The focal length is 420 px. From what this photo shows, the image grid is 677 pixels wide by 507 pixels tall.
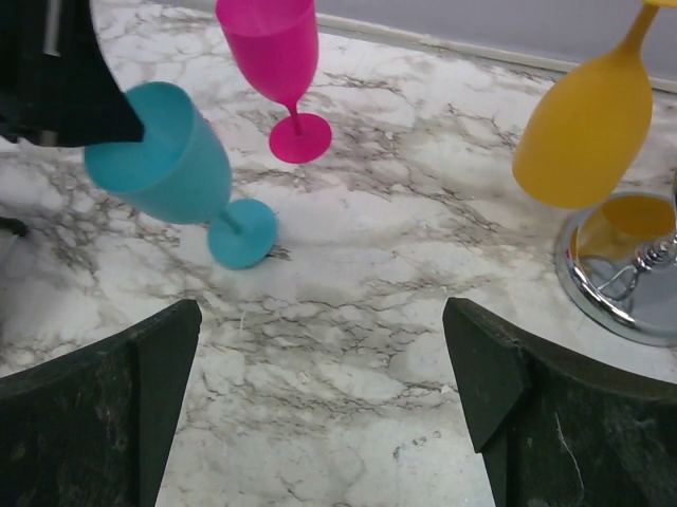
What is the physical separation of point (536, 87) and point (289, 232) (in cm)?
34.0

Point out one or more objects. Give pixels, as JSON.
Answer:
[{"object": "pink plastic wine glass", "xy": [273, 48]}]

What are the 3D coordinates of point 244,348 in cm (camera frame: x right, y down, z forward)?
(-8.8, 8.5, 38.1)

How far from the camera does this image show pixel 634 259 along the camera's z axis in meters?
0.363

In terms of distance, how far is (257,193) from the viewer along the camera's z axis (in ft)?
1.495

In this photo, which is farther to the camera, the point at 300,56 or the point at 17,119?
the point at 300,56

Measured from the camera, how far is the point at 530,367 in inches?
3.44

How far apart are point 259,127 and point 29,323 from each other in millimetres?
321

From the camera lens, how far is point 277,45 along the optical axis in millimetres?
331

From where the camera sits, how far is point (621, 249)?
0.370 meters

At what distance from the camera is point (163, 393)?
11.6 centimetres

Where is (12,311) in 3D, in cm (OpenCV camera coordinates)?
(-33.6, 5.7, 42.0)

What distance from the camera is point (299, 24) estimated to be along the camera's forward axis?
32.6cm

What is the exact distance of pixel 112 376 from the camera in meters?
0.090

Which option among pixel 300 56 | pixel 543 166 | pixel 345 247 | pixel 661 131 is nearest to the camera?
pixel 543 166

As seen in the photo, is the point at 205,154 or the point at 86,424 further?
the point at 205,154

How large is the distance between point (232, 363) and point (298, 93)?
0.259 metres

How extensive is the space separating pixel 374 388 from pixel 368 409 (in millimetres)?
18
